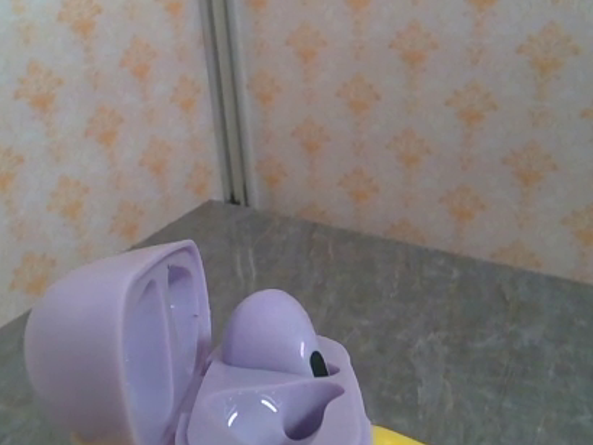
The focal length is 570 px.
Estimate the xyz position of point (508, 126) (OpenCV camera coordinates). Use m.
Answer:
(0.233, -0.106, 0.642)

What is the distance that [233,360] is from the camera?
0.076m

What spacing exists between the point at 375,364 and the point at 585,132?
332 millimetres

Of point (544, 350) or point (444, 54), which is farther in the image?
point (444, 54)

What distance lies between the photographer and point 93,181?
0.661 meters

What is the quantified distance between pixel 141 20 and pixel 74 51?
0.345ft

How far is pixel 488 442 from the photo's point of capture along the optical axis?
42.2 centimetres

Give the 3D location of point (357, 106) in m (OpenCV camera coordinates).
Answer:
(0.077, -0.146, 0.729)

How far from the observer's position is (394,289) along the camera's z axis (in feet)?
1.998

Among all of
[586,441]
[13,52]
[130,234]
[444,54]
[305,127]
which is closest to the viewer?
[586,441]

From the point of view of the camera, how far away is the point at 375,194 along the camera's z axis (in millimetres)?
768

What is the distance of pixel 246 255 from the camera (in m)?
0.694

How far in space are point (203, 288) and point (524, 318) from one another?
0.526m

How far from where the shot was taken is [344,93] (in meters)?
0.731

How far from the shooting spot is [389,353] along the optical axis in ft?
1.702

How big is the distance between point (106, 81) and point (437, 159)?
402 mm

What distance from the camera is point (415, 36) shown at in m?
0.655

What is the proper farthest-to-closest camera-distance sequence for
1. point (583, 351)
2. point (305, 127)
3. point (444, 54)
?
point (305, 127) → point (444, 54) → point (583, 351)

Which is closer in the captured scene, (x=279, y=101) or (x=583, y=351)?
(x=583, y=351)

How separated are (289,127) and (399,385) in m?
0.425

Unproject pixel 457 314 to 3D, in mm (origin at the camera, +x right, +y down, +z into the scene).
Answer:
(159, 91, 566)

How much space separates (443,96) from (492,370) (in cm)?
32.4

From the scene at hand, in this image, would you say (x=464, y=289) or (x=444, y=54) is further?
(x=444, y=54)
